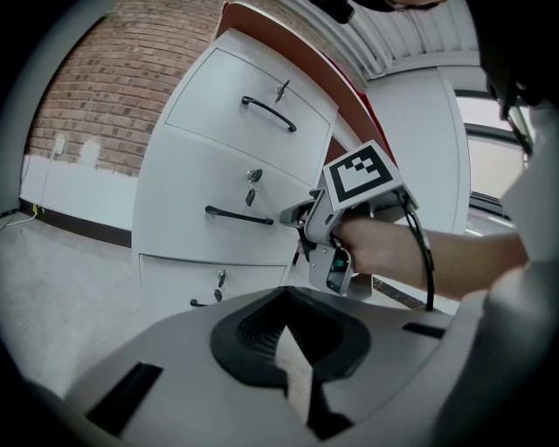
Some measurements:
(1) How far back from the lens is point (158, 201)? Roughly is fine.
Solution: approx. 15 cm
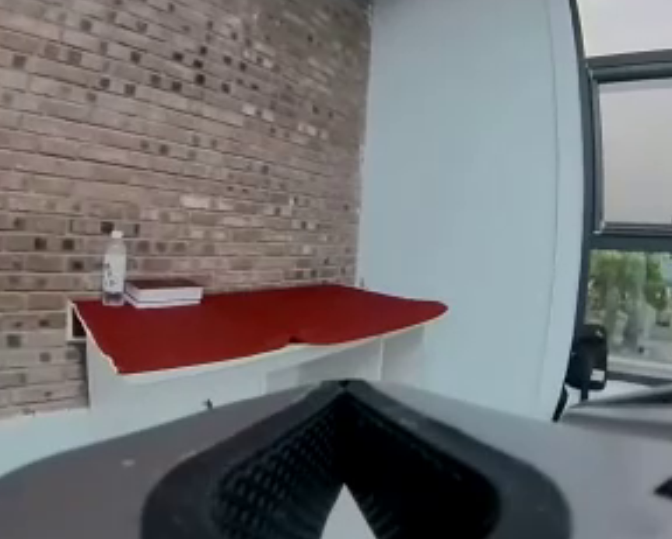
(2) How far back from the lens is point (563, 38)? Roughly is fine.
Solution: approx. 119 cm
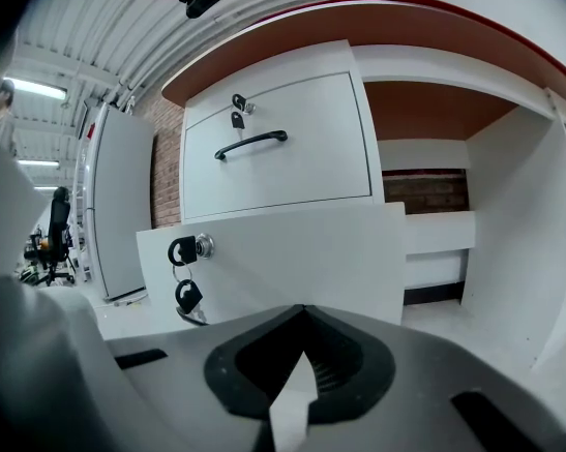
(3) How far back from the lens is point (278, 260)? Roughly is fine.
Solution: approx. 12 cm
